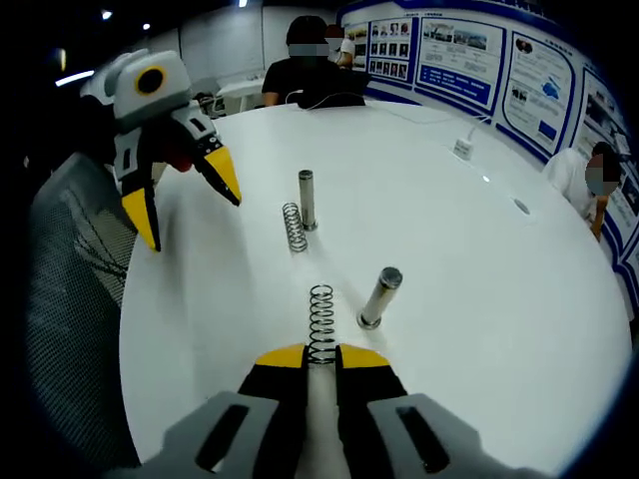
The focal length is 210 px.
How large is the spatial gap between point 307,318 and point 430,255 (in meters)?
0.124

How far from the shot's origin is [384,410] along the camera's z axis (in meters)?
0.047

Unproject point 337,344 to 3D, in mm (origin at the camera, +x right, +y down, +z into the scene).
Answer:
(10, 64, 128)

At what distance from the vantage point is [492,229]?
20.7 cm

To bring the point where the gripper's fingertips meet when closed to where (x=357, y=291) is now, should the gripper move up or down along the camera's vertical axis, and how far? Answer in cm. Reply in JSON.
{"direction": "up", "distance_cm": 2.8}

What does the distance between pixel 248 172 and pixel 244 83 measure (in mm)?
2663

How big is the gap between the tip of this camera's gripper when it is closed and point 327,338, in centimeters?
0.4

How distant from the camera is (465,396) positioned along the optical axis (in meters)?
0.094

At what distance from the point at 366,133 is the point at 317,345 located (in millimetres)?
405

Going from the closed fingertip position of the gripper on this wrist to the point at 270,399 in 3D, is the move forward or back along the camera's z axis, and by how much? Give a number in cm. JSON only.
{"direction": "back", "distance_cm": 7.3}

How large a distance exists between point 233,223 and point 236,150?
0.683 feet

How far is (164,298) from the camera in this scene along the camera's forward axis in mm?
142

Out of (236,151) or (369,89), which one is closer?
(236,151)

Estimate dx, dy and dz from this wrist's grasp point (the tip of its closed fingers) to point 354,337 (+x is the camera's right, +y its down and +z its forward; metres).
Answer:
(0.017, -0.001, 0.006)

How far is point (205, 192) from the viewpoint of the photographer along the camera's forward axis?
0.242 m

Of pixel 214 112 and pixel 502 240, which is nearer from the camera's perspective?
pixel 502 240

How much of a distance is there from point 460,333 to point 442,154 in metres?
0.359

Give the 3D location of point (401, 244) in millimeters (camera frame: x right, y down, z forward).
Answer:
(73, -2, 186)

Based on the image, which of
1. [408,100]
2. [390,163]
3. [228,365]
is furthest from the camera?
[408,100]

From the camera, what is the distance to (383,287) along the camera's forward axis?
0.317 ft

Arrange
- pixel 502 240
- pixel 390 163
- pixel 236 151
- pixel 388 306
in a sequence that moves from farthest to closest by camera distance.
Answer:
1. pixel 236 151
2. pixel 390 163
3. pixel 502 240
4. pixel 388 306

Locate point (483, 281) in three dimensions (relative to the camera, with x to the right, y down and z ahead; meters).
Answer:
(0.154, 0.034, 0.157)

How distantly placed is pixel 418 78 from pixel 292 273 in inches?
117.70

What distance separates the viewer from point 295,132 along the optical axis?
0.380 meters

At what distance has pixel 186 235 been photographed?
191mm

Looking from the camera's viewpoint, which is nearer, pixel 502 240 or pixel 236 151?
pixel 502 240

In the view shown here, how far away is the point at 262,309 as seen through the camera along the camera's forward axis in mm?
143
